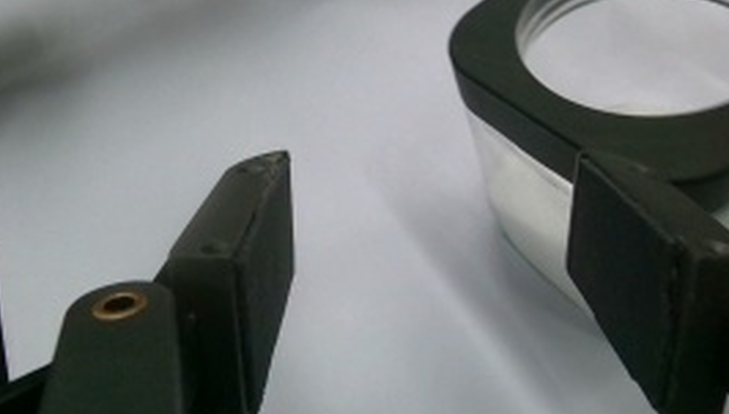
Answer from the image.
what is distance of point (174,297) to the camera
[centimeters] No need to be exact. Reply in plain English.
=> I'd say 7 centimetres.
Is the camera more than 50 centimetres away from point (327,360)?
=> No
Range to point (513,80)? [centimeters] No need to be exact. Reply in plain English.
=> I'd say 13 centimetres.
